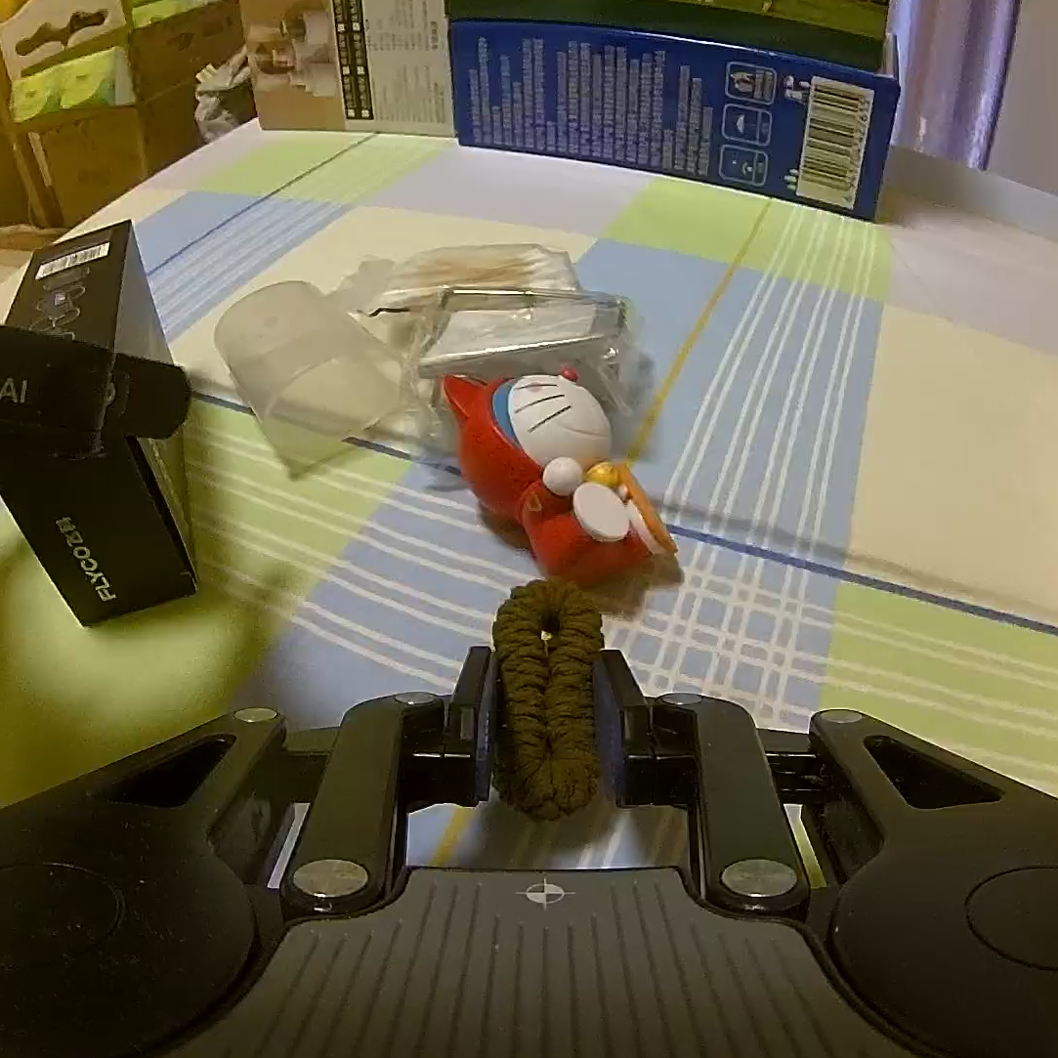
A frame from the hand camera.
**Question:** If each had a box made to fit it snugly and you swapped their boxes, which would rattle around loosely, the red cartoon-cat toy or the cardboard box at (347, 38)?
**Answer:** the red cartoon-cat toy

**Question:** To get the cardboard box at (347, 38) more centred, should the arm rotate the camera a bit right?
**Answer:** no

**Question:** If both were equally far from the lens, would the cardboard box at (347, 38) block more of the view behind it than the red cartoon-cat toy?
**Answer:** yes

